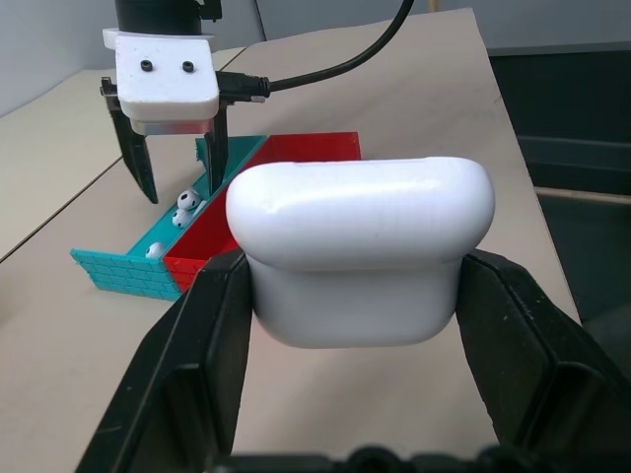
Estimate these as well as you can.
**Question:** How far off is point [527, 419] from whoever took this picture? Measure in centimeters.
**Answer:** 6.4

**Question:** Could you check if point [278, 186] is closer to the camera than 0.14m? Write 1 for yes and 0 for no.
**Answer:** 1

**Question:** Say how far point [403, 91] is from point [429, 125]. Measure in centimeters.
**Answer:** 8.8

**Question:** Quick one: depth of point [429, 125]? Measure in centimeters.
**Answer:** 33.5

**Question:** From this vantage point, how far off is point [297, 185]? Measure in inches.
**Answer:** 2.9

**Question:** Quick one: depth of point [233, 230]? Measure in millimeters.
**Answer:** 76

